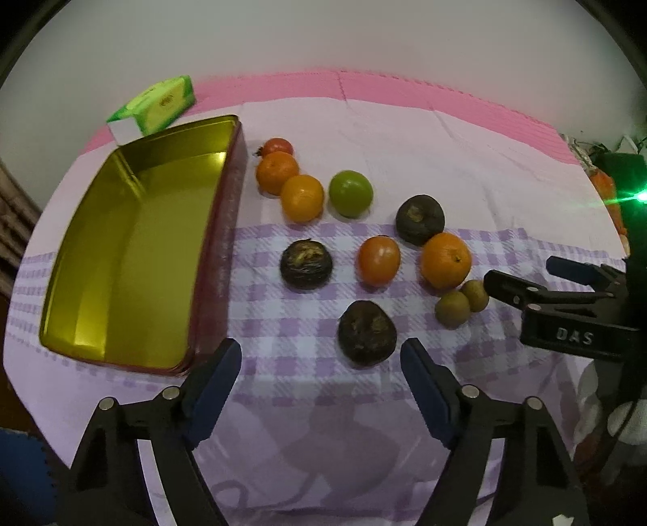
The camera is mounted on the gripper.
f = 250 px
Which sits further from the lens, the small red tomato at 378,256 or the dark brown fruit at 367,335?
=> The small red tomato, I'd say.
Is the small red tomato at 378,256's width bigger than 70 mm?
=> no
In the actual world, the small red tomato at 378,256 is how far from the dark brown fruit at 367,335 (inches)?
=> About 2.0 in.
